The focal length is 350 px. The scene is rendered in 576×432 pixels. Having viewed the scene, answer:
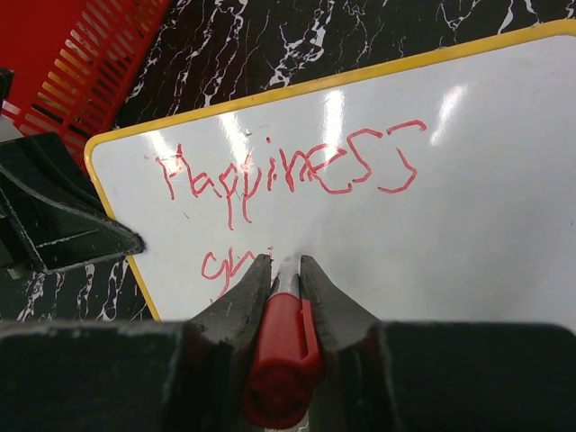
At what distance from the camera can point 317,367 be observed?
0.214ft

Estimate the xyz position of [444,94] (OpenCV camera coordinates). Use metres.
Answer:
(0.074, -0.061, 0.170)

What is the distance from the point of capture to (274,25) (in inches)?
17.79

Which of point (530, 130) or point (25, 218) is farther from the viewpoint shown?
point (25, 218)

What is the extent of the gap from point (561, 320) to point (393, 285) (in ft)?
0.297

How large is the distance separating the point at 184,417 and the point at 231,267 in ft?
0.688

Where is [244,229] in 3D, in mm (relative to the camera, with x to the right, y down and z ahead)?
(-31, 6, 230)

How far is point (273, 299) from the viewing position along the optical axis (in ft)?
0.329

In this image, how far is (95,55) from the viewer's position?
467 mm

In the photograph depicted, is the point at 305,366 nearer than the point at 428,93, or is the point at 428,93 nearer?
the point at 305,366

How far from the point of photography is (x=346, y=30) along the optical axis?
402mm

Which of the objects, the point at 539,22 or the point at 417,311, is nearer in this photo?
the point at 417,311

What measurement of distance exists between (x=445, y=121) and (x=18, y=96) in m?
0.455

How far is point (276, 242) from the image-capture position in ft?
0.743

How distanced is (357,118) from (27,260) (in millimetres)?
261

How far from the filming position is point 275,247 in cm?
22.8

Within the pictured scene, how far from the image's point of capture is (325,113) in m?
0.190
